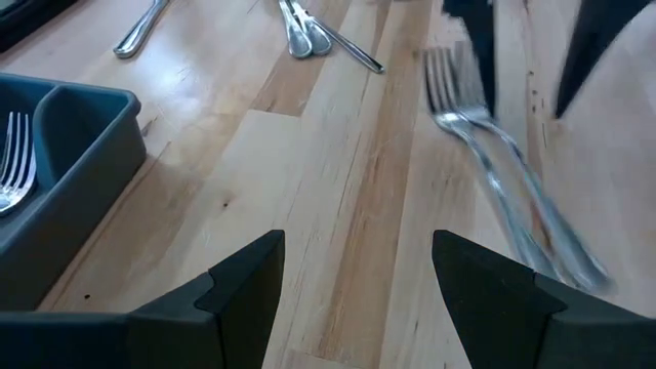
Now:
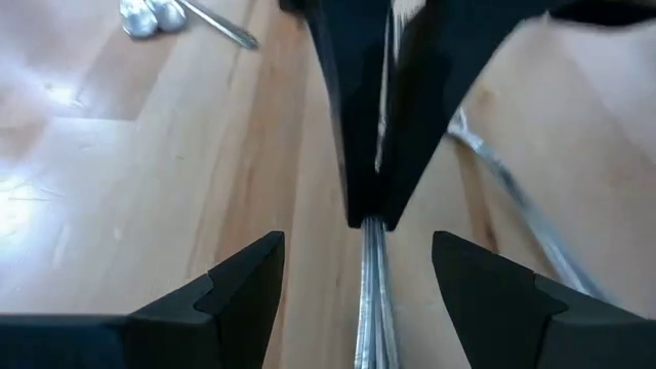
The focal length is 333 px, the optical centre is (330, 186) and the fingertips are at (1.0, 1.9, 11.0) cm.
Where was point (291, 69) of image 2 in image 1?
[407, 90]
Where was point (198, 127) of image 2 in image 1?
[341, 127]
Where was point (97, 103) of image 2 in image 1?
[274, 103]
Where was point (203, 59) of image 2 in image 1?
[343, 77]
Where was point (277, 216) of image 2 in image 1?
[394, 192]
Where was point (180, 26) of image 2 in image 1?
[327, 50]
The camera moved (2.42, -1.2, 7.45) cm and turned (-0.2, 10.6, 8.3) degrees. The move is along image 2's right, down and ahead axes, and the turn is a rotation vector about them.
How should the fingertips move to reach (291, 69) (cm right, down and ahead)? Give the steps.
In image 1: (407, 90)
Lens distortion: small
Corrected for the turn = (407, 90) rotated by (0.2, -10.6, -8.3) degrees = (330, 85)
Parallax in x = 330 − 291 = 39 px
Pixels from centre = 330 − 330 = 0 px
Depth = (focal length × move right − pixels from centre × move ahead) / parallax = (333 × 2.42 − 0 × 7.45) / 39 = (805.86 − 0) / 39 = 805.86 / 39 = 20.7 cm
Right of the camera = (x − centre x) × depth / focal length = (291 − 330) × 20.7 / 333 = -2.4 cm
Down from the camera = (y − centre y) × depth / focal length = (69 − 186) × 20.7 / 333 = -7.3 cm
From the fingertips = (right, down, depth) − fingertips = (-2.4, -7.3, 20.7) − (1.0, 1.9, 11.0) = (-3.4, -9.2, 9.7) cm
Is that point where the fingertips would close? no
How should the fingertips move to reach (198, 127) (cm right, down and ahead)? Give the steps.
In image 1: (341, 127)
Lens distortion: small
Corrected for the turn = (341, 127) rotated by (0.2, -10.6, -8.3) degrees = (270, 129)
Parallax in x = 270 − 198 = 72 px
Pixels from centre = 270 − 330 = -60 px
Depth = (focal length × move right − pixels from centre × move ahead) / parallax = (333 × 2.42 − (-60) × 7.45) / 72 = (805.86 − (-447)) / 72 = 1252.86 / 72 = 17.4 cm
Right of the camera = (x − centre x) × depth / focal length = (198 − 330) × 17.4 / 333 = -6.9 cm
Down from the camera = (y − centre y) × depth / focal length = (127 − 186) × 17.4 / 333 = -3.1 cm
From the fingertips = (right, down, depth) − fingertips = (-6.9, -3.1, 17.4) − (1.0, 1.9, 11.0) = (-7.9, -5.0, 6.4) cm
Is that point where the fingertips would close? no
